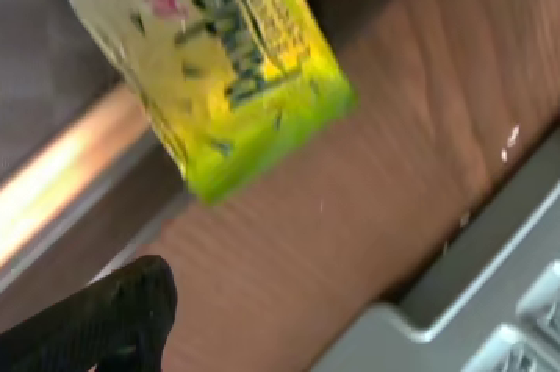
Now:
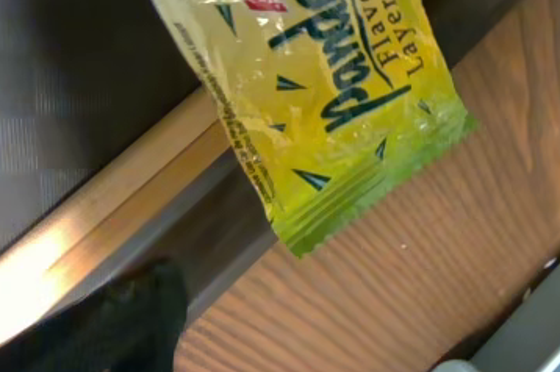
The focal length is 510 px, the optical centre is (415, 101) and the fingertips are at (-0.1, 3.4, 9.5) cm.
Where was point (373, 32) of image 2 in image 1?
[265, 27]
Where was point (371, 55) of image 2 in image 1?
[264, 45]
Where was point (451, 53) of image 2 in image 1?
[337, 41]
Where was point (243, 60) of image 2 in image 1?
[153, 56]
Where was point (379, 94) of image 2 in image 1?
[273, 76]
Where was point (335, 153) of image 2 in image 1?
[238, 125]
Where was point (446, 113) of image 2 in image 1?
[333, 89]
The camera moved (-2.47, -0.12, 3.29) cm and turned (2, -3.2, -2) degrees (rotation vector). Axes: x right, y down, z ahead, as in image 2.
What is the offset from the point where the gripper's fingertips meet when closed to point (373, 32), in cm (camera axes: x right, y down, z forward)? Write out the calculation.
In image 1: (265, 27)
Lens distortion: small
Without the rotation = (265, 27) rotated by (-2, 3.2, 2) degrees = (298, 41)
Disparity in x = 298 - 373 = -75 px
Pixels from centre = 298 - 415 = -117 px
Depth = (focal length * move right - pixels from centre * move ahead) / disparity = (510 * (-2.47) - (-117) * 3.29) / (-75) = (-1259.7 - (-384.93)) / (-75) = -874.77 / (-75) = 11.7 cm
Right of the camera = (x - centre x) * depth / focal length = (373 - 415) * 11.7 / 510 = -1.0 cm
Down from the camera = (y - centre y) * depth / focal length = (32 - 101) * 11.7 / 510 = -1.6 cm
From the fingertips = (right, down, depth) - fingertips = (-1.0, -1.6, 11.7) - (-0.1, 3.4, 9.5) = (-0.9, -5.0, 2.2) cm
Is that point where the fingertips would close? no
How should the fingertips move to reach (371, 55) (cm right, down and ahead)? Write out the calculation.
In image 1: (264, 45)
Lens distortion: small
Without the rotation = (264, 45) rotated by (-2, 3.2, 2) degrees = (297, 59)
Disparity in x = 297 - 371 = -74 px
Pixels from centre = 297 - 415 = -118 px
Depth = (focal length * move right - pixels from centre * move ahead) / disparity = (510 * (-2.47) - (-118) * 3.29) / (-74) = (-1259.7 - (-388.22)) / (-74) = -871.48 / (-74) = 11.8 cm
Right of the camera = (x - centre x) * depth / focal length = (371 - 415) * 11.8 / 510 = -1.0 cm
Down from the camera = (y - centre y) * depth / focal length = (55 - 101) * 11.8 / 510 = -1.1 cm
From the fingertips = (right, down, depth) - fingertips = (-1.0, -1.1, 11.8) - (-0.1, 3.4, 9.5) = (-0.9, -4.5, 2.3) cm
Is that point where the fingertips would close? no
